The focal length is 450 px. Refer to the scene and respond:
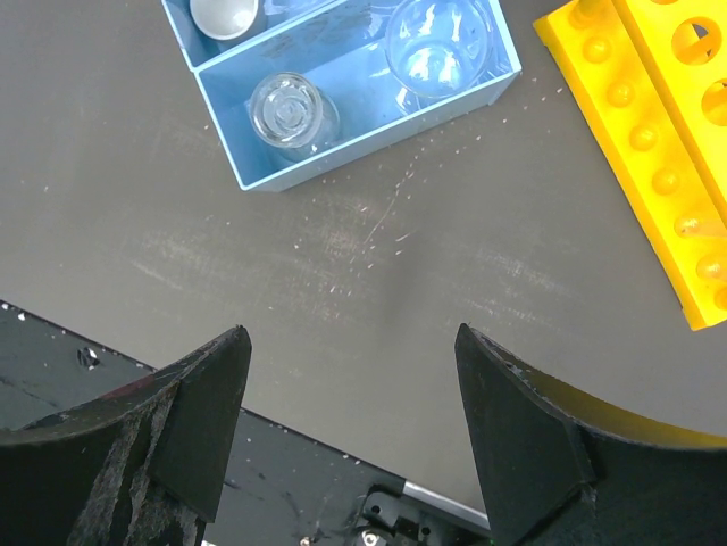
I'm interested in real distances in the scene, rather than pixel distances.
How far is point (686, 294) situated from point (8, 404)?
0.527 metres

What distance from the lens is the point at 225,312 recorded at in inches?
13.49

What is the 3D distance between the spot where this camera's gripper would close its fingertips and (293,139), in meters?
0.130

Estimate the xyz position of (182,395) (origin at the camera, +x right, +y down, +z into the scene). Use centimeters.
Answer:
(-3.7, 2.4, 9.1)

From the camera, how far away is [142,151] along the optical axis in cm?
33.8

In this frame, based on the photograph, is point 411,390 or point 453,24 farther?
point 411,390

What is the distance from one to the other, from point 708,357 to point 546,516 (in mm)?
305

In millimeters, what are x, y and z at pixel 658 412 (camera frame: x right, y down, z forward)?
(208, 96, 311)

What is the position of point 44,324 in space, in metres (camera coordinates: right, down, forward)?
(-0.261, 0.039, 0.361)

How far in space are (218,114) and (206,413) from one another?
0.202 metres

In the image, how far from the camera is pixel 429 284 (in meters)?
0.322

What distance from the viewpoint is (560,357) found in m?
0.316

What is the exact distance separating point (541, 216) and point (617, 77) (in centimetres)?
9.7

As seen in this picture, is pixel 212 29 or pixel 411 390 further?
pixel 411 390

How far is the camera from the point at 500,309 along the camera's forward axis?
1.042ft

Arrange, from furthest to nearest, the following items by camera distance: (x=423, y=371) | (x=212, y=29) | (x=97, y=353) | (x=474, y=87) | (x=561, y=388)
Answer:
(x=97, y=353) → (x=423, y=371) → (x=212, y=29) → (x=474, y=87) → (x=561, y=388)

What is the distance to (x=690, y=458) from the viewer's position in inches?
1.78

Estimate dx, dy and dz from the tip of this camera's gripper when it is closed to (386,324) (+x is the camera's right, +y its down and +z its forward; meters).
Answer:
(0.021, 0.015, 0.179)

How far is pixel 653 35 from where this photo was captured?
206mm

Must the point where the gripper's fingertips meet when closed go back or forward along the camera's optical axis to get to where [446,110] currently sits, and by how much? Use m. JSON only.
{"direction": "forward", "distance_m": 0.118}

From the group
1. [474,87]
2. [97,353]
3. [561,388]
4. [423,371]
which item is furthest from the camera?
[97,353]

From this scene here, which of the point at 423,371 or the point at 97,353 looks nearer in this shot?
the point at 423,371

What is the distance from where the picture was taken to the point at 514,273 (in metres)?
0.314

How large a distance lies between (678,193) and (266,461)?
348 mm

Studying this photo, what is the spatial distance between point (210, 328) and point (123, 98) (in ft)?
0.615

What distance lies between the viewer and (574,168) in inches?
11.91

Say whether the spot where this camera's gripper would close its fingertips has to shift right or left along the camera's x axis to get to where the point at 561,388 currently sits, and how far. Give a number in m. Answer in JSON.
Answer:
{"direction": "right", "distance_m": 0.046}
